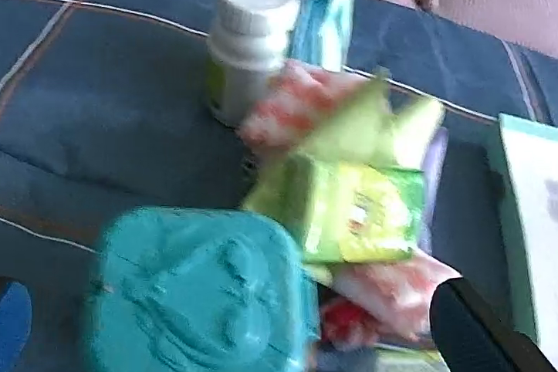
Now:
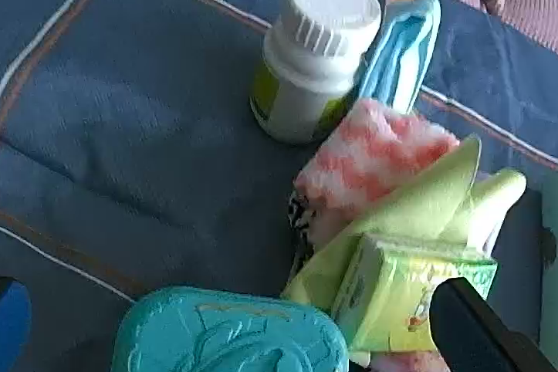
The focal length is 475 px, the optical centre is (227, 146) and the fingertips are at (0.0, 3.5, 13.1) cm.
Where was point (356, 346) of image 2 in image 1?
[310, 255]
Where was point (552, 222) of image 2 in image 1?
[497, 165]
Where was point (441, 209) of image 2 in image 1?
[363, 129]
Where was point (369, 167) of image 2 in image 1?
[297, 108]
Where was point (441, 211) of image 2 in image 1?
[364, 131]
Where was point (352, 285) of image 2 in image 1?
[295, 201]
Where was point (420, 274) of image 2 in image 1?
[352, 180]
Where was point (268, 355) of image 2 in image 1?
[221, 244]
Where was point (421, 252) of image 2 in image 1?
[350, 163]
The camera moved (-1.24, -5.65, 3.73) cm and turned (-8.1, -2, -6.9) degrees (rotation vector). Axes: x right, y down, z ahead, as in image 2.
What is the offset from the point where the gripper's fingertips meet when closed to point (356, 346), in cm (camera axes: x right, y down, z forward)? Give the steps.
In image 1: (310, 255)
Lens distortion: too large to triangulate
Estimated depth ≈ 17.0 cm
Right of the camera ≈ 5.1 cm
Down from the camera ≈ 7.9 cm
From the fingertips = (right, down, depth) - fingertips = (5.1, 7.9, 17.0) - (0.0, 3.5, 13.1) = (5.1, 4.4, 3.9) cm
Is that point where the fingertips would close? no
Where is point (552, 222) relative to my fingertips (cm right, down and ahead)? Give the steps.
In image 1: (497, 165)
Lens distortion: too large to triangulate
Estimated depth ≈ 26.5 cm
Right of the camera ≈ 22.1 cm
Down from the camera ≈ 5.2 cm
From the fingertips = (right, down, depth) - fingertips = (22.1, 5.2, 26.5) - (0.0, 3.5, 13.1) = (22.1, 1.7, 13.4) cm
Is that point where the fingertips would close? no
